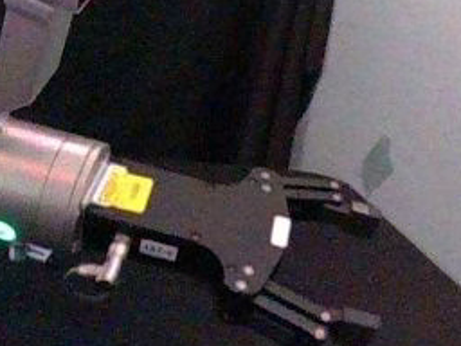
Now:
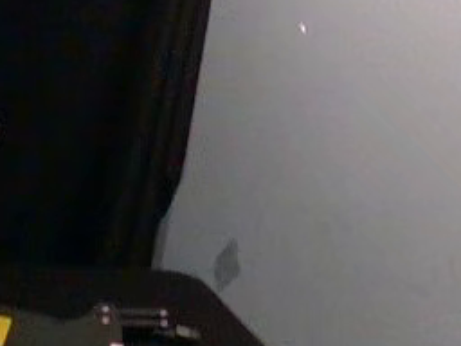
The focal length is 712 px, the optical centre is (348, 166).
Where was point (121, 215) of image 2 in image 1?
[258, 114]
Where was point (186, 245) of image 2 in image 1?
[328, 145]
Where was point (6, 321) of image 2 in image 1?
[146, 182]
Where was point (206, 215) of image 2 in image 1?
[352, 112]
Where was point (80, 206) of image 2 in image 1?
[214, 105]
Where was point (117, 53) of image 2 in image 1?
out of view
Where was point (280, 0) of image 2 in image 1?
out of view
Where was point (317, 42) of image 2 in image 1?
out of view
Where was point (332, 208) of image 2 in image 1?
out of view
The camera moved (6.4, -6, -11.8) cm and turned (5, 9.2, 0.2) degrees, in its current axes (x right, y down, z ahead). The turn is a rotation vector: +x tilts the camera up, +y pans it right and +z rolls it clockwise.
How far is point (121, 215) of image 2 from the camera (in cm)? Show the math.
Same point in image 1: (258, 114)
Lens distortion: small
Without the rotation = (258, 114) rotated by (-5, -9.2, -0.2) degrees = (139, 176)
Shift in y = 176 - 215 = -39 px
Pixels from centre = 176 - 166 = 10 px
Depth = (focal length * move down - pixels from centre * move ahead) / shift = (712 * (-6) - 10 * (-11.8)) / (-39) = (-4272 - (-118)) / (-39) = -4154 / (-39) = 106.5 cm
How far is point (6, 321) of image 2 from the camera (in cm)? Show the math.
Same point in image 1: (146, 182)
Lens distortion: small
Without the rotation = (146, 182) rotated by (-5, -9.2, -0.2) degrees = (14, 248)
Shift in y = 248 - 321 = -73 px
Pixels from centre = 248 - 166 = 82 px
Depth = (focal length * move down - pixels from centre * move ahead) / shift = (712 * (-6) - 82 * (-11.8)) / (-73) = (-4272 - (-967.6)) / (-73) = -3304.4 / (-73) = 45.3 cm
